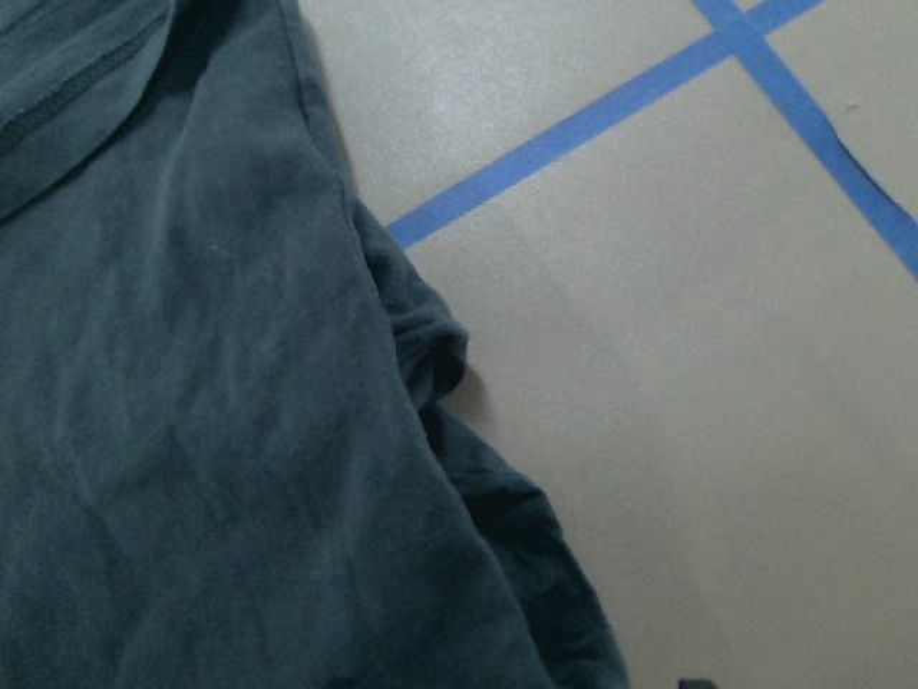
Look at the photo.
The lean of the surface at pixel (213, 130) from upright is 82°.
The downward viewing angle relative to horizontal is 74°.
